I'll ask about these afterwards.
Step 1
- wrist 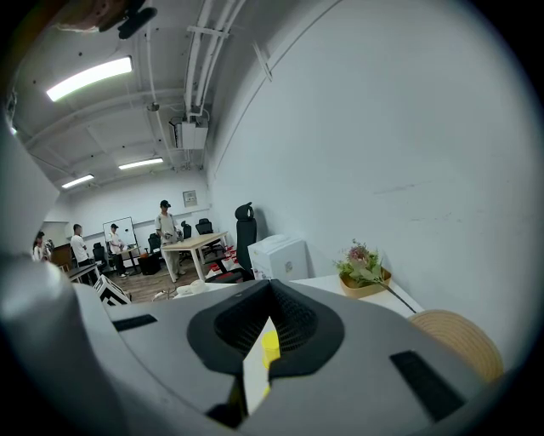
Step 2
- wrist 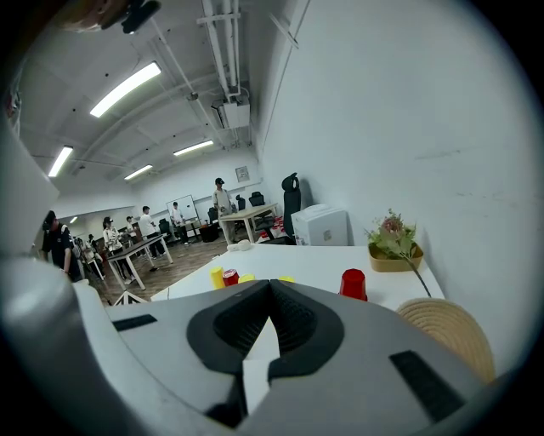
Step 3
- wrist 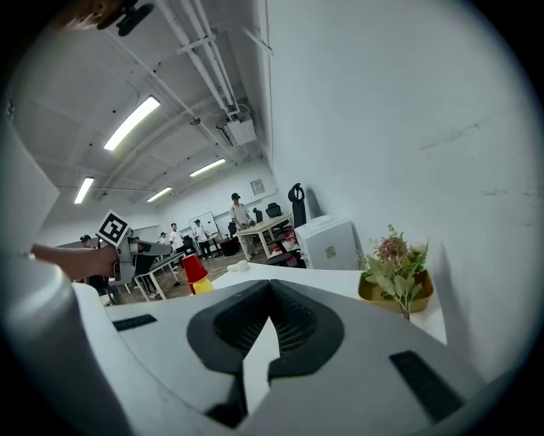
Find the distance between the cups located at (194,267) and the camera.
~1.2 ft
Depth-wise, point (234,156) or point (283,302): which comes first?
point (283,302)
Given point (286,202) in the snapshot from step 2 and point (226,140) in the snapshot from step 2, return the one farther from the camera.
point (226,140) in the snapshot from step 2
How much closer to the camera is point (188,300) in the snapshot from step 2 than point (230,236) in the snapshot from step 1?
8.8 ft
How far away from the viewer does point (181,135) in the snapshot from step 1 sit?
~7.1 ft
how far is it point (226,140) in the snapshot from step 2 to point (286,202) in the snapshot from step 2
~13.0 ft
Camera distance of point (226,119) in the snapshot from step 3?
~7.5 ft
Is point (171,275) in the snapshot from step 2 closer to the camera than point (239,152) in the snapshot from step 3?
yes
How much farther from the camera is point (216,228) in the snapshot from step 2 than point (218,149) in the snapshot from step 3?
1.9 ft
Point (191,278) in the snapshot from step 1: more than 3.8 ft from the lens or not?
yes
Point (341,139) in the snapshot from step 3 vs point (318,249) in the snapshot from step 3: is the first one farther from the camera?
no
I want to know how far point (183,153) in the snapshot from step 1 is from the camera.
~10.8 ft
